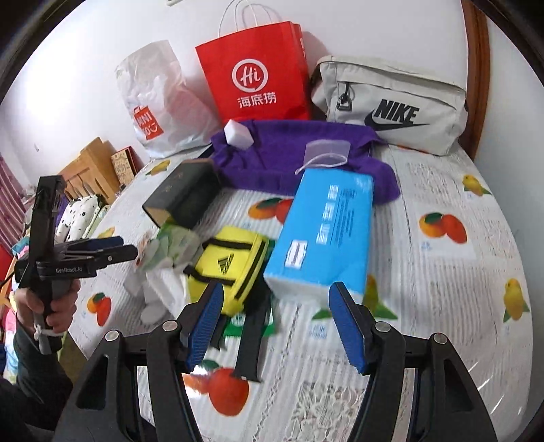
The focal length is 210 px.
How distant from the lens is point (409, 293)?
0.609 ft

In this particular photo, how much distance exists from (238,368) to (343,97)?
0.48 metres

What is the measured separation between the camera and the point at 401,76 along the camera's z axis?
10.68 inches

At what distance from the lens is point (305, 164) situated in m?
0.33

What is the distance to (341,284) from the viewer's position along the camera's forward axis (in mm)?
108

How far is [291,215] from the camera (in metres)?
0.21

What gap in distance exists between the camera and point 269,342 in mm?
186

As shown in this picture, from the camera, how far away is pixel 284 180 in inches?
11.76

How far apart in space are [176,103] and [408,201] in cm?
52.6

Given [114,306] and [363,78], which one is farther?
[363,78]

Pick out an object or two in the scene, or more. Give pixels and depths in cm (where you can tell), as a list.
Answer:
- purple towel [289,160]: 37.4 cm
- yellow pouch [235,265]: 21.7 cm
- grey Nike bag [391,105]: 30.7 cm
- clear drawstring pouch [326,151]
- black strap [252,340]: 18.3 cm
- blue tissue pack [323,231]: 18.7 cm

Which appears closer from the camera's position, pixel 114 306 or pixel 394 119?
pixel 114 306

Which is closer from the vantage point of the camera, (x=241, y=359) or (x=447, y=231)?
(x=241, y=359)

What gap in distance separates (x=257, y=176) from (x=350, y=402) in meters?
0.31

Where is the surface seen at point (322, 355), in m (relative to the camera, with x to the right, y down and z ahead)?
(0.043, 0.116, 0.168)

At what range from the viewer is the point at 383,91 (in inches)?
11.83

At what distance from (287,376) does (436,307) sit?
171mm

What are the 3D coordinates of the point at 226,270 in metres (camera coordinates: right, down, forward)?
(-0.053, 0.042, 0.216)
